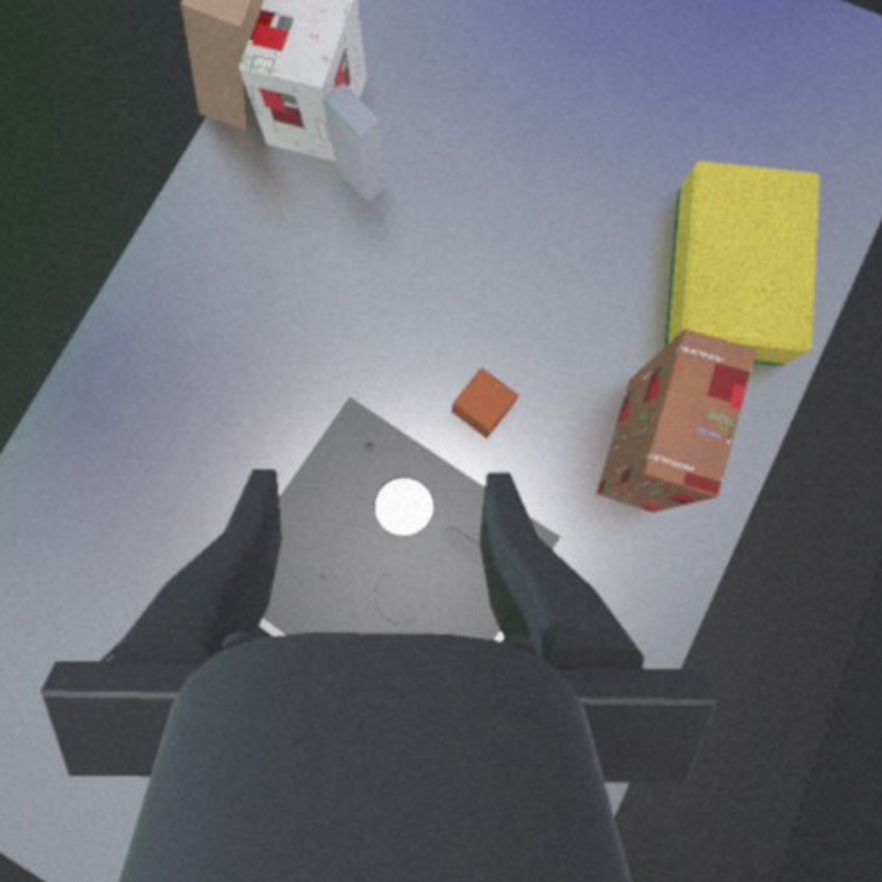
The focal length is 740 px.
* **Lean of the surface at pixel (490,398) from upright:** 90 deg
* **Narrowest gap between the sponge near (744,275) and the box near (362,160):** 176 millimeters
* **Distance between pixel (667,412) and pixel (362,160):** 215 millimeters
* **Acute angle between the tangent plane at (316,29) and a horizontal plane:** 0 deg
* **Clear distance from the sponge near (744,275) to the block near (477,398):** 94 millimeters
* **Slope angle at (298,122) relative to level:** 90 deg
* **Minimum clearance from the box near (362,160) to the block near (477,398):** 131 millimeters
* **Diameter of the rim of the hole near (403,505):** 32 millimeters
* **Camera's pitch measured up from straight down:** 10 deg
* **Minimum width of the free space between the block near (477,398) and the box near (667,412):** 59 millimeters
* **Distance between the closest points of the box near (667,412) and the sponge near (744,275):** 22 millimeters
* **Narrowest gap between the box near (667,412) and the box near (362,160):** 189 millimeters
